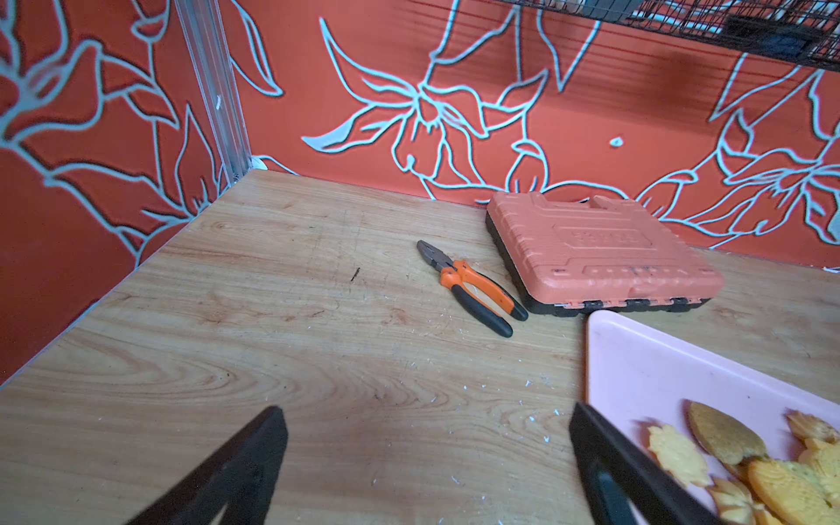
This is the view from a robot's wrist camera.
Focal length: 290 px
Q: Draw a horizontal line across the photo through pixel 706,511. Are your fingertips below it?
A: no
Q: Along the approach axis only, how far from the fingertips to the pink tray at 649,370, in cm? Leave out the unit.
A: 16.8
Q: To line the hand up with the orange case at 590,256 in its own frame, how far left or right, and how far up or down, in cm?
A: 20.3 right, 7.7 down
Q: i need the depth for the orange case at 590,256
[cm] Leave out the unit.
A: 36.1
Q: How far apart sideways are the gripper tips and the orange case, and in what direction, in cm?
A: 20.3 right
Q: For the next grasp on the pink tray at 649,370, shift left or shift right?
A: right
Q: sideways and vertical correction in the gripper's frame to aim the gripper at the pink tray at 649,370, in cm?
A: 24.2 right, 16.1 down
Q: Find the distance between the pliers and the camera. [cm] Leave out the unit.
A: 37.0
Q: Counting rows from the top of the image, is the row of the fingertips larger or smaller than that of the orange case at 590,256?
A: larger
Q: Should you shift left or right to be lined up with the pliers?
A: right
